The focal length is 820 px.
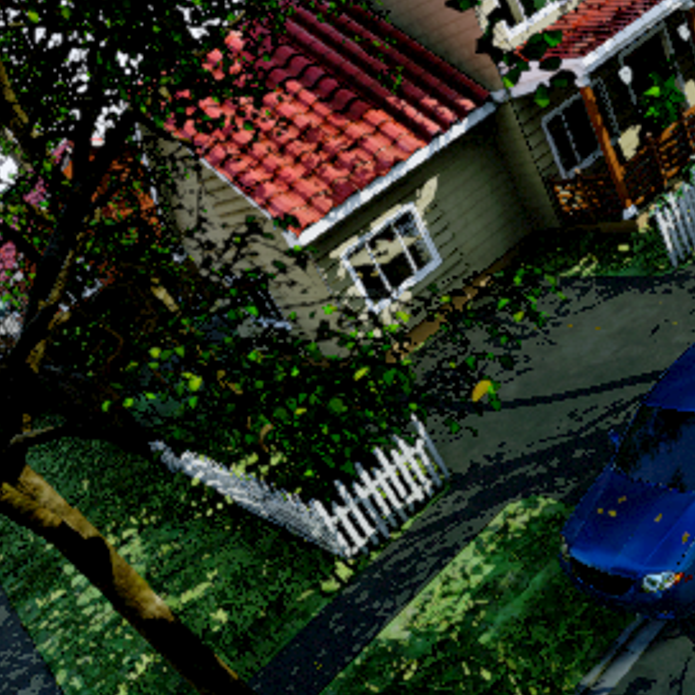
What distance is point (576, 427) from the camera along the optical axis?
1141 cm

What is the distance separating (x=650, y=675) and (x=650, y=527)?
4.67 feet

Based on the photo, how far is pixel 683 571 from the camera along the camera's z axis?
7226 mm

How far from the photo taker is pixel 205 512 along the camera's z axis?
49.3ft

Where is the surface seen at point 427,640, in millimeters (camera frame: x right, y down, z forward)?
(949, 3446, 9138)

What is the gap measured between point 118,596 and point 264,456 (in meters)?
8.81

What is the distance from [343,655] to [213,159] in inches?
386

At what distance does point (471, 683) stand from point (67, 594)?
9611mm

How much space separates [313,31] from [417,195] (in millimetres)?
4235

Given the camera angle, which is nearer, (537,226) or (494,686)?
(494,686)

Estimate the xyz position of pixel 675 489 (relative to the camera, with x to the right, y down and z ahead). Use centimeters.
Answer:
(332, 145, 789)

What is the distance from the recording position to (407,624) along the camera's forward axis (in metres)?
9.55

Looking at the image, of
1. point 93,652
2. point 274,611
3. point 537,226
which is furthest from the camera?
point 537,226

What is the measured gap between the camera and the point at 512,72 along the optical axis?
125 inches

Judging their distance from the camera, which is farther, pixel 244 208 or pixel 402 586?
pixel 244 208

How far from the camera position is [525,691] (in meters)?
7.83

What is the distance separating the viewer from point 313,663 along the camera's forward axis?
9.82 meters

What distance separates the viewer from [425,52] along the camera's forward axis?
17565mm

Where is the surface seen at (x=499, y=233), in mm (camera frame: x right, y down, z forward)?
(3317, -2327, 17870)

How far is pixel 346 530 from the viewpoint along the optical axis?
12.1 meters

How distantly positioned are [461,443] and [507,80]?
9.85 metres

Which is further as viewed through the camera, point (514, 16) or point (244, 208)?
point (514, 16)

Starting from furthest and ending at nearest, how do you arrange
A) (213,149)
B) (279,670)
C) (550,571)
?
1. (213,149)
2. (279,670)
3. (550,571)
